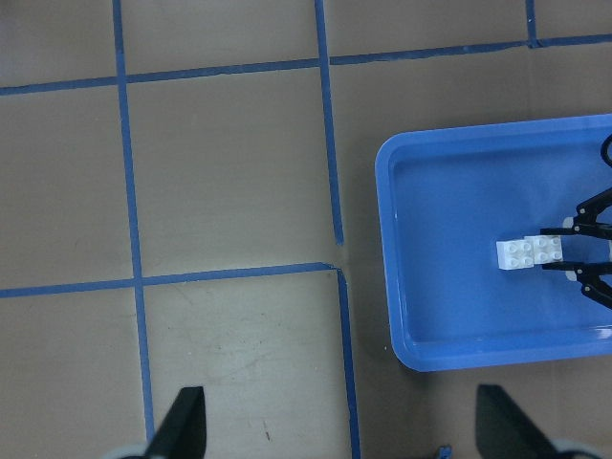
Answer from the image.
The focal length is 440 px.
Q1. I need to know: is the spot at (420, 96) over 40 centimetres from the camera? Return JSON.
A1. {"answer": true}

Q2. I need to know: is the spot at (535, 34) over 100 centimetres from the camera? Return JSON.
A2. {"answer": false}

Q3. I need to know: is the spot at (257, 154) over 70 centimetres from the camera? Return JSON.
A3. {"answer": false}

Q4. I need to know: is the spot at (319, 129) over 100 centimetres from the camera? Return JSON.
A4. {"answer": false}

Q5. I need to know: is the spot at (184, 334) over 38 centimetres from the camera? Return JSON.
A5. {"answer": true}

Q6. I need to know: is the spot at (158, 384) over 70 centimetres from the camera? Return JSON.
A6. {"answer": false}

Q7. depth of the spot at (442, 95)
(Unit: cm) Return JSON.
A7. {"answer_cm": 52.1}

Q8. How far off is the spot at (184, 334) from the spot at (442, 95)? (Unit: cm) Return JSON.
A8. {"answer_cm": 41.5}

